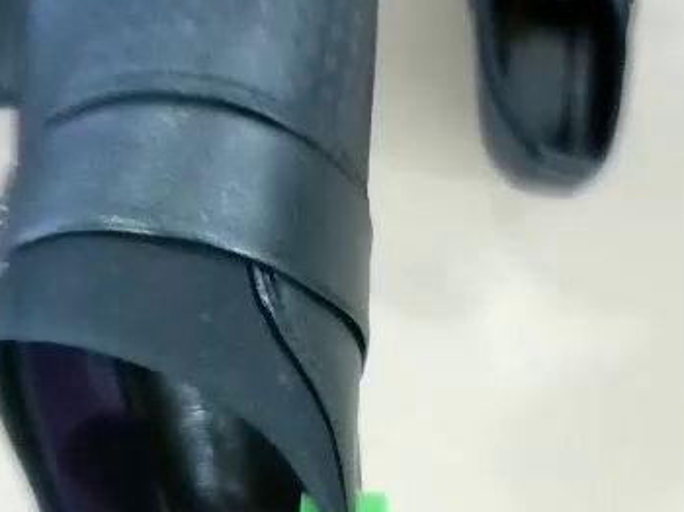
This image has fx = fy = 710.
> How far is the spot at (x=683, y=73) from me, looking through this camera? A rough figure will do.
Maybe 36 centimetres.
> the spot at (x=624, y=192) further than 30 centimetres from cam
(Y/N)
Y
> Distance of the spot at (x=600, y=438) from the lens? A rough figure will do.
I'd estimate 41 centimetres.
